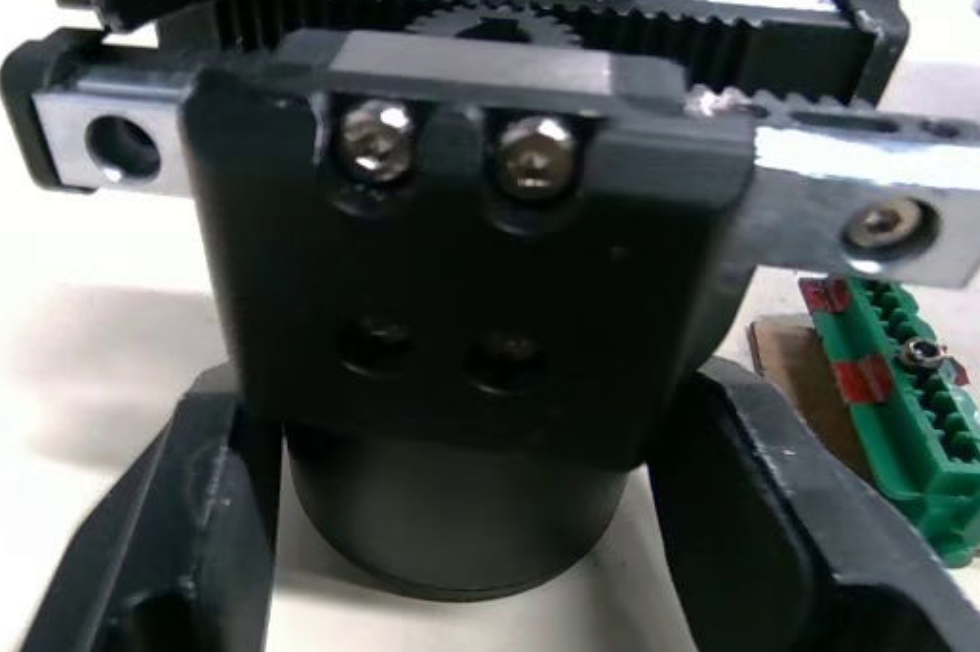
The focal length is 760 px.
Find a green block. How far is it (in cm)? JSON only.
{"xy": [937, 464], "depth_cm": 9.0}
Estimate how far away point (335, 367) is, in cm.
6.3
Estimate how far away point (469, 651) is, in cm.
8.7
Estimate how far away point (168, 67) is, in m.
0.065
